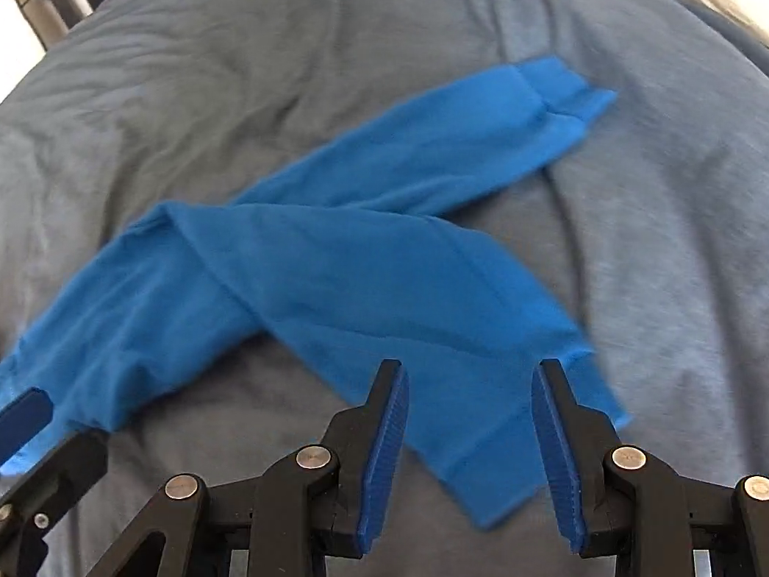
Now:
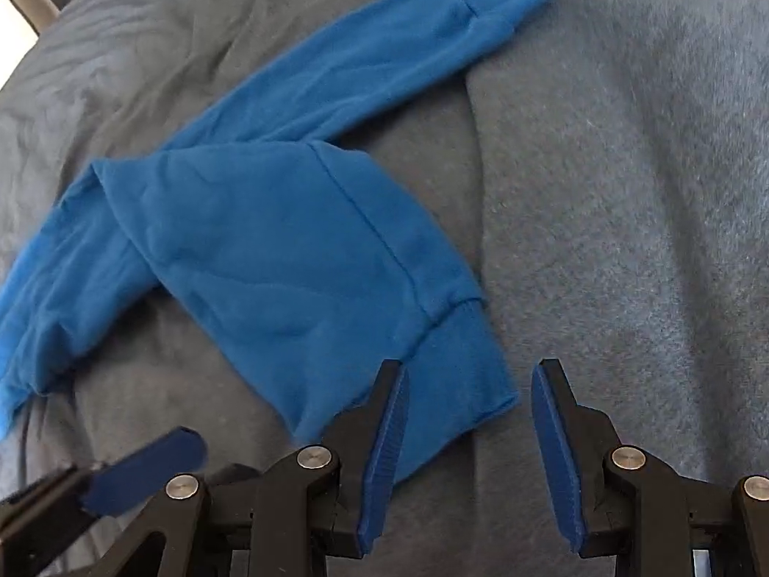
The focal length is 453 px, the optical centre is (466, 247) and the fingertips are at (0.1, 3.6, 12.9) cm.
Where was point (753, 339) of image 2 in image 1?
out of view
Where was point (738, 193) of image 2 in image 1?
[763, 275]
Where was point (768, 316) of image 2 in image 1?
out of view
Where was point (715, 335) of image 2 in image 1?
[746, 372]
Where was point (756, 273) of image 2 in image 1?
out of view
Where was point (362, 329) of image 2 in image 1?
[497, 375]
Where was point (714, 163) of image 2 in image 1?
[747, 253]
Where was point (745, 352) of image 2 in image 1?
[767, 382]
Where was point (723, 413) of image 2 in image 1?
[753, 425]
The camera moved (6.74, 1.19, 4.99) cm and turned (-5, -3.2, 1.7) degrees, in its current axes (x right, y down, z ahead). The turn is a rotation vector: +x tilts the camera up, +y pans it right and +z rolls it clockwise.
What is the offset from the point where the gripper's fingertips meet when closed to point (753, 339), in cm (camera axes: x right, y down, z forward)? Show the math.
Same point in image 1: out of view, so can't triangulate
Estimated depth ≈ 11.9 cm
Right of the camera ≈ 9.0 cm
Down from the camera ≈ 2.9 cm
Offset = (right, down, depth) - fingertips = (9.0, 2.9, 11.9) - (0.1, 3.6, 12.9) = (8.9, -0.7, -1.0) cm
Is that point where the fingertips would close? no
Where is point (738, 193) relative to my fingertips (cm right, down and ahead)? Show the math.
Same point in image 1: (763, 275)
Lens distortion: too large to triangulate
Estimated depth ≈ 13.9 cm
Right of the camera ≈ 9.6 cm
Down from the camera ≈ -1.9 cm
Offset = (right, down, depth) - fingertips = (9.6, -1.9, 13.9) - (0.1, 3.6, 12.9) = (9.5, -5.5, 1.0) cm
Is that point where the fingertips would close? no
